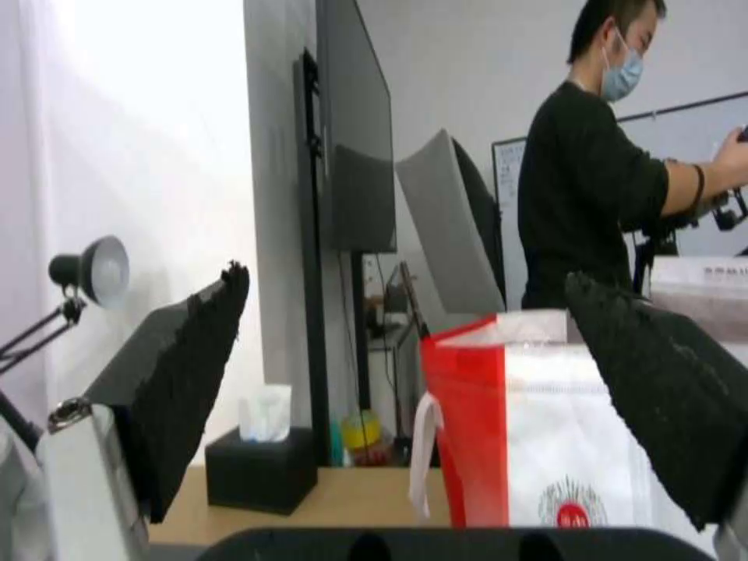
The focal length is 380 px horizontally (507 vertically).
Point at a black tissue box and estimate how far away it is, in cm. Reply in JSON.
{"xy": [253, 476], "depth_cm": 74.7}
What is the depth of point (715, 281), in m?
0.411
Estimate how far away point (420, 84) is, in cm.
300.2
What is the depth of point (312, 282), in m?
1.029
